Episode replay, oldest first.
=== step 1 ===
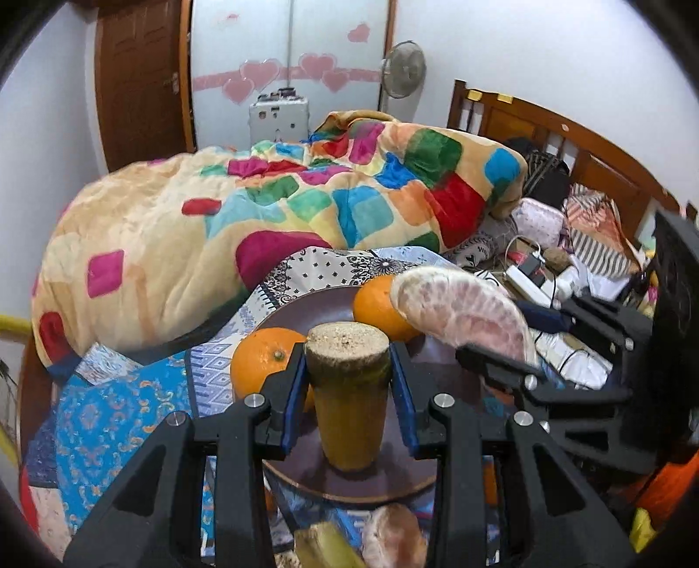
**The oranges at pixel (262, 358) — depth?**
About 6.2 inches

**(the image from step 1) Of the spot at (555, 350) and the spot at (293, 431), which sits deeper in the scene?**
The spot at (555, 350)

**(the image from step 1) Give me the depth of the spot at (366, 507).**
About 5.3 inches

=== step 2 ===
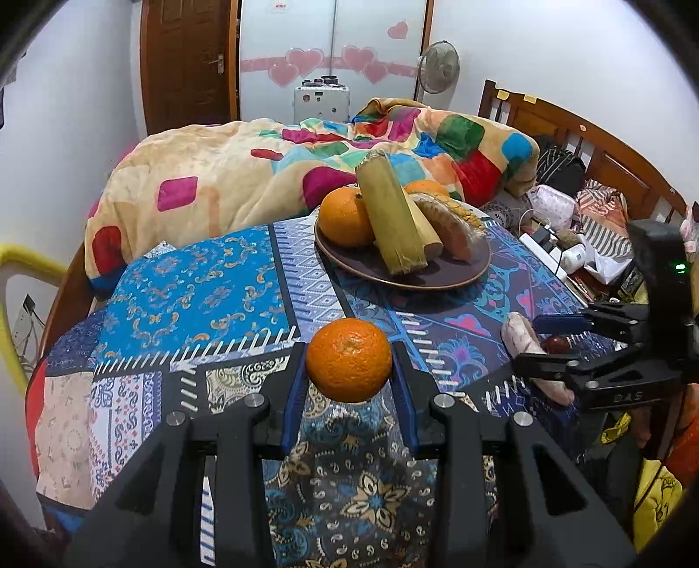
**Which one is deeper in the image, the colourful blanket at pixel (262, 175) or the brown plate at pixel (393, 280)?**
The colourful blanket

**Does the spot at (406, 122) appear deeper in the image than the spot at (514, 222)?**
Yep

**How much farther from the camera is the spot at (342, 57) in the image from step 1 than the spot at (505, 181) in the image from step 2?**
33.9 inches

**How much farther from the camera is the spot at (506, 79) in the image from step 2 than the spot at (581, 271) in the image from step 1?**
20.6 inches

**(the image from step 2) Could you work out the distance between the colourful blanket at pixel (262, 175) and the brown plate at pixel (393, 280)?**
About 16.1 inches

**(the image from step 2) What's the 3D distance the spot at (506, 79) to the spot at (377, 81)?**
About 40.6 inches

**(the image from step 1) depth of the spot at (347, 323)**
About 4.5 inches

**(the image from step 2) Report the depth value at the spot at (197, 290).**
About 9.2 inches

